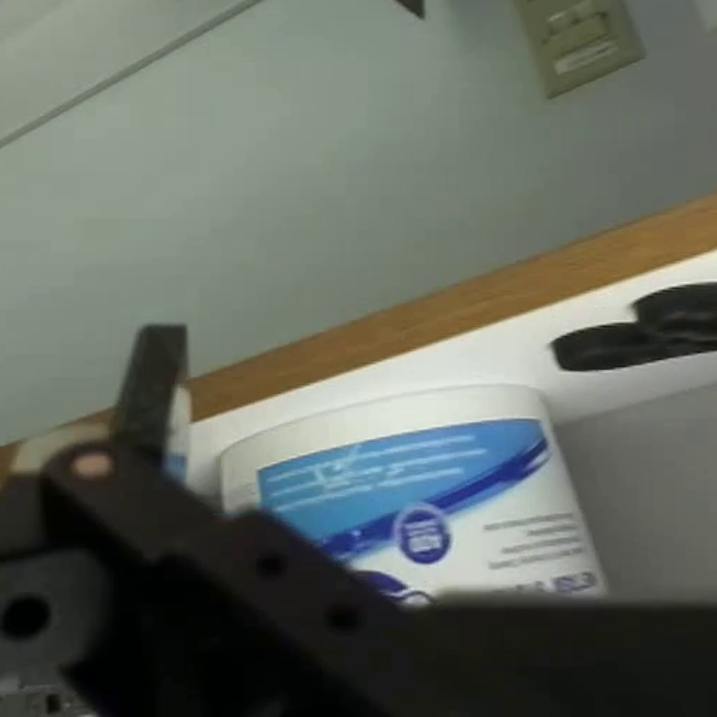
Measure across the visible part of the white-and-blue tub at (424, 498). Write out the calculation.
Physical size ≈ 16.2 cm
Edges: (219, 493), (574, 490)
Apparent size = sqrt((574 - 219)^2 + (493 - 490)^2) = 355 px
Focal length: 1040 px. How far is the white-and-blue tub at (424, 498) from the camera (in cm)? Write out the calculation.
Distance from the camera = focal length * physical size / apparent size = 1040 * 16.2 / 355 = 47.5 cm
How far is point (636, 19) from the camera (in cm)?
68.8
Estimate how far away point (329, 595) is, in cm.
8.8
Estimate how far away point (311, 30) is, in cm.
88.1
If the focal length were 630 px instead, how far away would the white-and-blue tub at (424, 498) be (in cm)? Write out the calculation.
Distance from the camera = focal length * physical size / apparent size = 630 * 16.2 / 355 = 28.7 cm
